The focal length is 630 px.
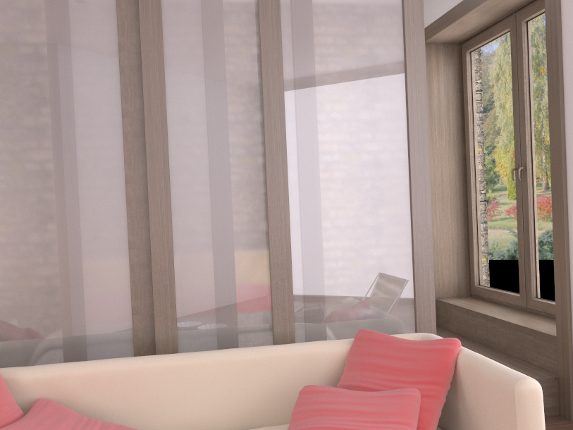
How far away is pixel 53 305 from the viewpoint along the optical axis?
2.80 meters

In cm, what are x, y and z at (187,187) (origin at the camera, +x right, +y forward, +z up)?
(-46, 287, 12)

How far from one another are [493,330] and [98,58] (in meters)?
3.36

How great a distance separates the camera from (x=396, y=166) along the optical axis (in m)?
3.00

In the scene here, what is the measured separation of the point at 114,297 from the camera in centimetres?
285

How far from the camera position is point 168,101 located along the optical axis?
2.85m

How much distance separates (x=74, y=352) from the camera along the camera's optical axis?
2.81 m

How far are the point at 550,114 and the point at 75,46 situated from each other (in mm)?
2721

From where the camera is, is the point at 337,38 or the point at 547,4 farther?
the point at 547,4

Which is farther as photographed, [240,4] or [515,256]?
[515,256]

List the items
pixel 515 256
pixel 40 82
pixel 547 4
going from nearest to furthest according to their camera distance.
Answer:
pixel 40 82 → pixel 547 4 → pixel 515 256

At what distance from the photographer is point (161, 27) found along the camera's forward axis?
2834mm

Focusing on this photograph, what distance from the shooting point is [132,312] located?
112 inches

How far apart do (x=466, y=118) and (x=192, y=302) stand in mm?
3600

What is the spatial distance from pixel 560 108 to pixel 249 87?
1.95 meters

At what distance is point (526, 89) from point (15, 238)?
3671mm

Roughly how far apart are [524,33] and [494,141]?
0.89 m

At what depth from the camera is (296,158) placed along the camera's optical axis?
291 centimetres

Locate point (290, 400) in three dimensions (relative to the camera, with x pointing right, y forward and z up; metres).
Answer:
(0.02, 2.64, -0.79)

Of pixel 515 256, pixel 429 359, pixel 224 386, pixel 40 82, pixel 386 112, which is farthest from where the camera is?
pixel 515 256

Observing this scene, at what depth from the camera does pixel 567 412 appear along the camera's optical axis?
3.74m

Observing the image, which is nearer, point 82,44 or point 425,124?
point 82,44

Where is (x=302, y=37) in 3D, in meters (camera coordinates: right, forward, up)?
(0.07, 2.92, 0.82)
